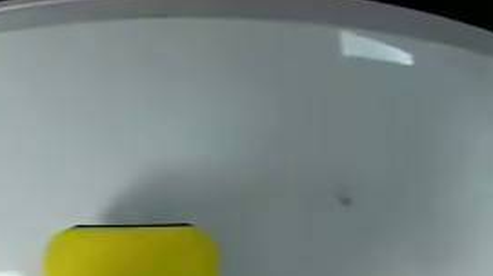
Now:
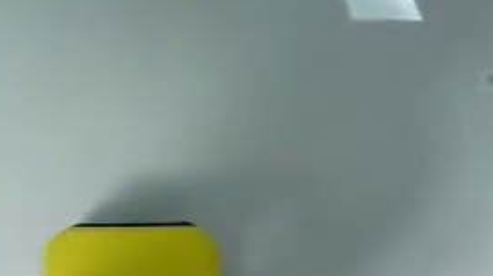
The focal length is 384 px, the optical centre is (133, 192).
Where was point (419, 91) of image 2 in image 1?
[221, 212]
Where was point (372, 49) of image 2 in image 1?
[170, 164]
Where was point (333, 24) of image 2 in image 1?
[131, 134]
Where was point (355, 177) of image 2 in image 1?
out of view
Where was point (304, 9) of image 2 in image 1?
[103, 117]
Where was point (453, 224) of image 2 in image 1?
out of view
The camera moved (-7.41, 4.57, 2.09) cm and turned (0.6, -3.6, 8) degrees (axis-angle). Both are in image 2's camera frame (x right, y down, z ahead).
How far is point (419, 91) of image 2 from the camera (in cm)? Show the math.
In image 1: (221, 212)
Lens distortion: too large to triangulate
Depth ≈ 12.2 cm
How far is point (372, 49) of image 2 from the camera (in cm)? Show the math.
In image 1: (170, 164)
Lens distortion: too large to triangulate
Depth ≈ 12.5 cm
